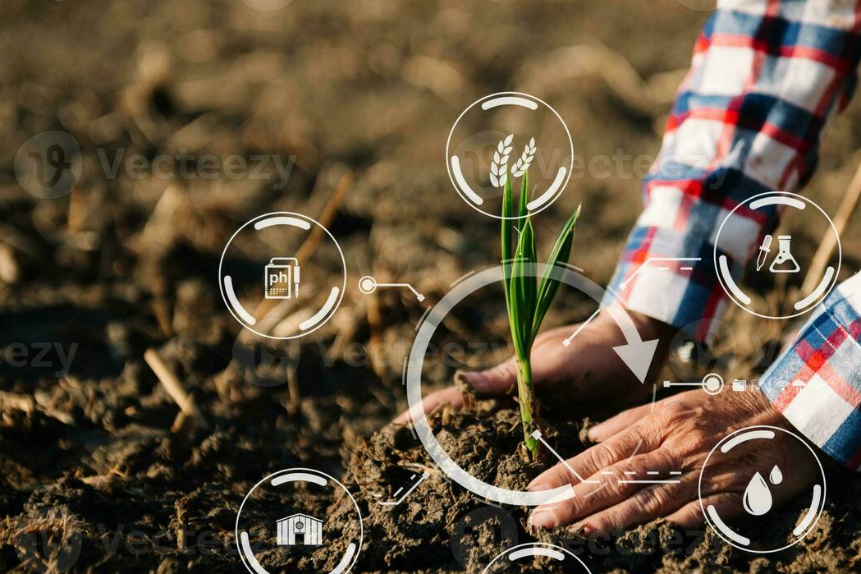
the green seedling tip-to-tip length = 19.4 centimetres.
estimated depth of the green seedling = 95.1 centimetres.
viewer distance to the rolled-up sleeve cuff located at (843, 394) = 92.5 centimetres.
